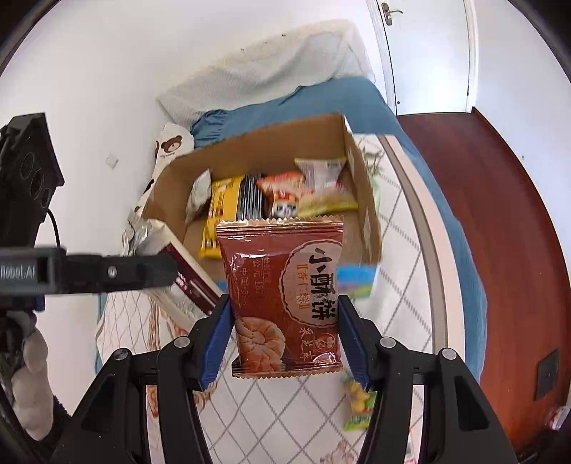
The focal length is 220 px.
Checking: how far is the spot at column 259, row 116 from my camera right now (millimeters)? 1199 mm
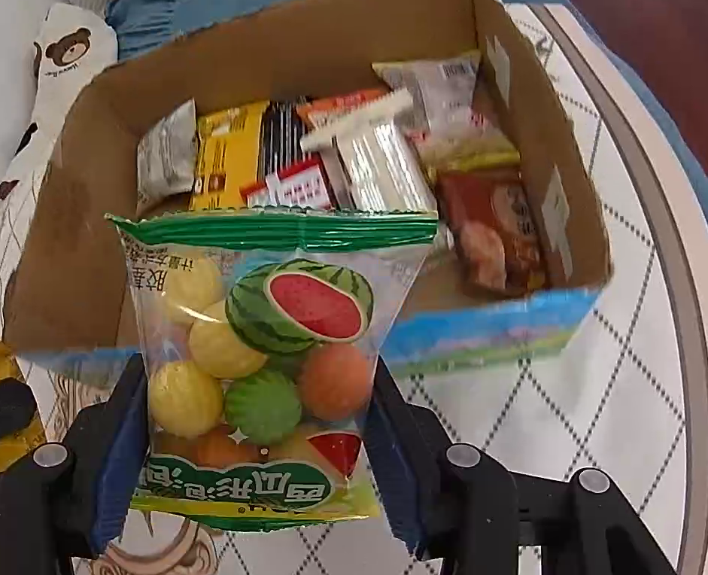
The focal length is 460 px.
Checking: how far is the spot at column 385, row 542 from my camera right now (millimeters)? 241 mm
